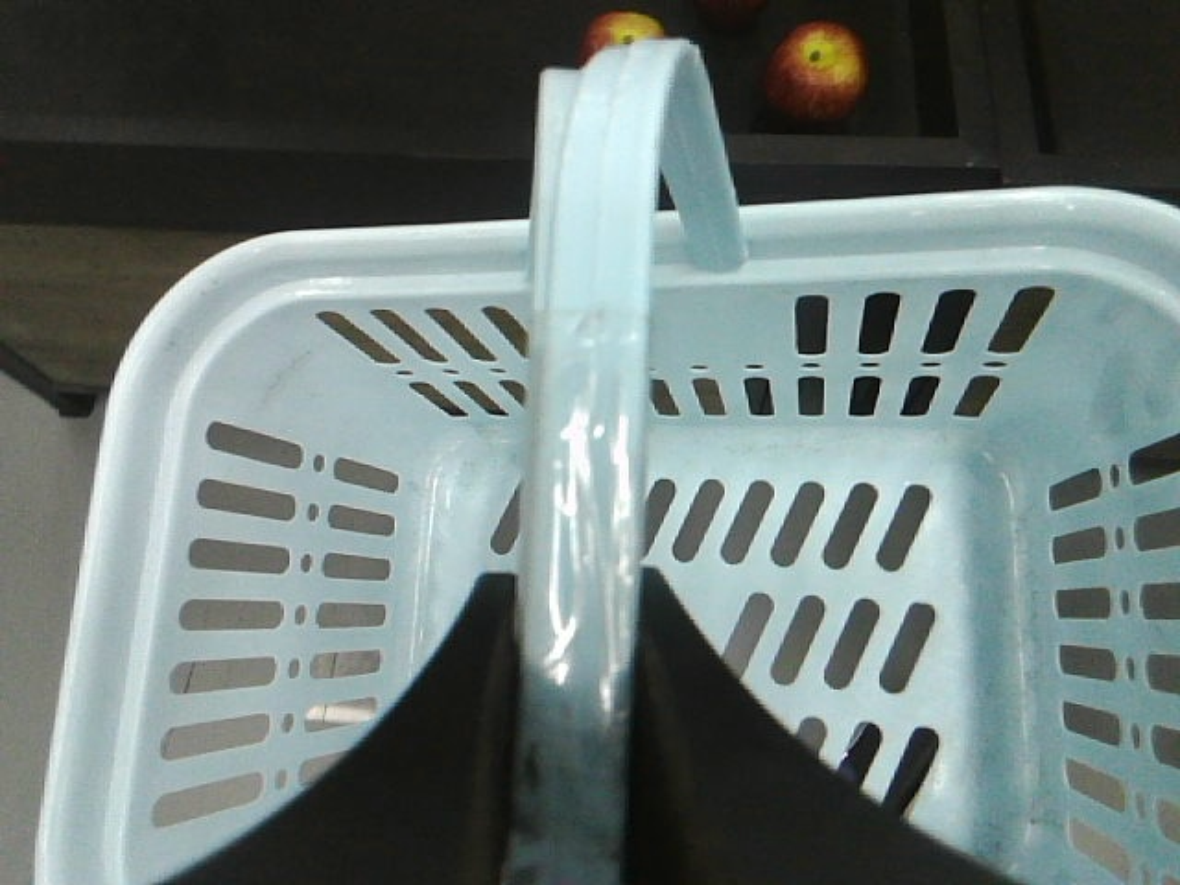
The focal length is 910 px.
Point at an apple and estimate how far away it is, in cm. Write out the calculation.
Location: (817, 72)
Endpoints: (775, 50), (862, 94)
Span in the image = sqrt((862 - 775)^2 + (94 - 50)^2) = 97 px
Actual span: about 6.9 cm
Distance = focal length * actual span / span in the image = 910 * 6.9 / 97 = 64.7 cm
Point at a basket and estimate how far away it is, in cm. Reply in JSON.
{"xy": [908, 502], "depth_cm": 32.2}
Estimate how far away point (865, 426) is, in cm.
32.8
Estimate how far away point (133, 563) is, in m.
0.232
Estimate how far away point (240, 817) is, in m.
0.264
